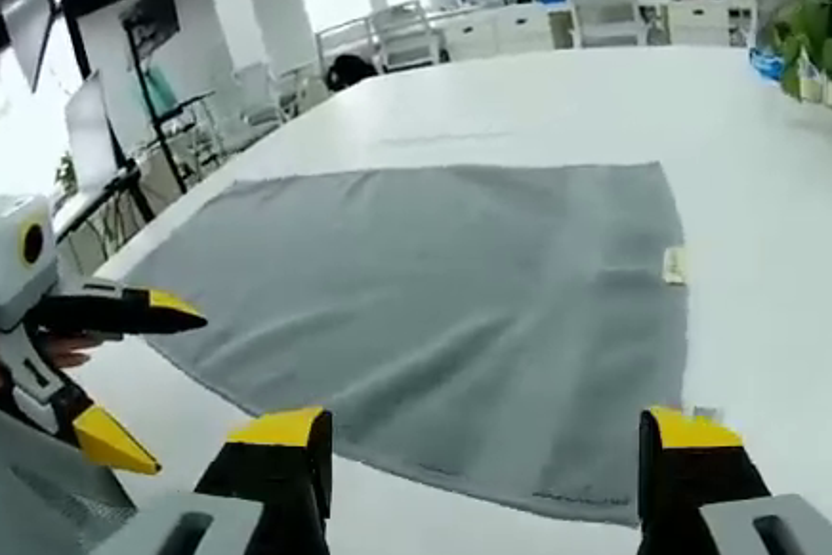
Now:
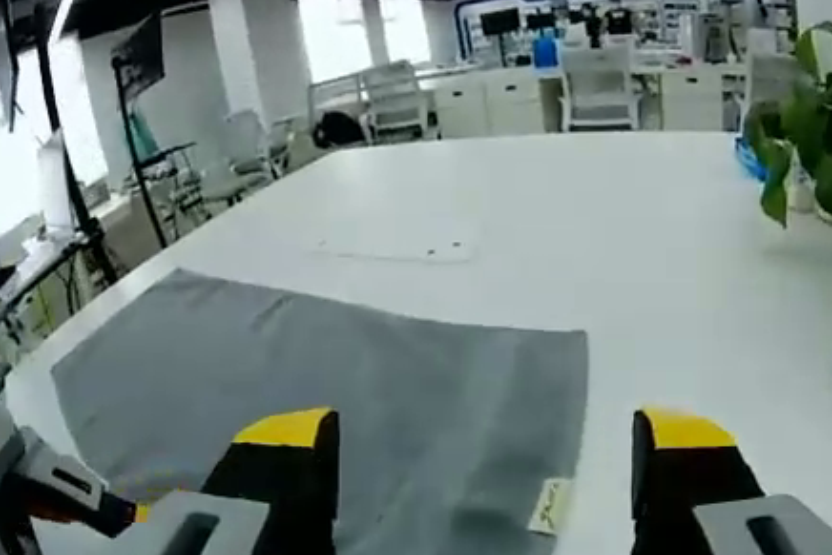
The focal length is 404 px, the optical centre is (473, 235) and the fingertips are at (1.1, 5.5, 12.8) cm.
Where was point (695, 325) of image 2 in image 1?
[741, 162]
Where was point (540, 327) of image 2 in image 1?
[620, 163]
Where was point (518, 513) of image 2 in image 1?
[653, 271]
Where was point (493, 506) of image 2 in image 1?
[631, 268]
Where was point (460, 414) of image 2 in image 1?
[575, 218]
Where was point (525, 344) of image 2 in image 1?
[611, 174]
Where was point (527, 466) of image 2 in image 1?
[649, 239]
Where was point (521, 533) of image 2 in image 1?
[660, 285]
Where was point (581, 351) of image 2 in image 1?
[660, 175]
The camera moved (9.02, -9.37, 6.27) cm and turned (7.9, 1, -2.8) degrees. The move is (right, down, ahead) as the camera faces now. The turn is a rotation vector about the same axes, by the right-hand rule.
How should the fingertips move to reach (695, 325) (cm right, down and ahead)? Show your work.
In image 1: (741, 162)
Lens distortion: too large to triangulate
Estimated depth ≈ 30.8 cm
Right of the camera ≈ 19.3 cm
Down from the camera ≈ 7.9 cm
From the fingertips = (right, down, depth) - fingertips = (19.3, 7.9, 30.8) - (1.1, 5.5, 12.8) = (18.2, 2.4, 18.0) cm
If I closed now, would that point be between the fingertips? no
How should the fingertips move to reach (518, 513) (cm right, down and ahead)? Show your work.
In image 1: (653, 271)
Lens distortion: too large to triangulate
Estimated depth ≈ 19.5 cm
Right of the camera ≈ 2.6 cm
Down from the camera ≈ 16.4 cm
From the fingertips = (right, down, depth) - fingertips = (2.6, 16.4, 19.5) - (1.1, 5.5, 12.8) = (1.5, 10.9, 6.7) cm
If I closed now, would that point be between the fingertips? no
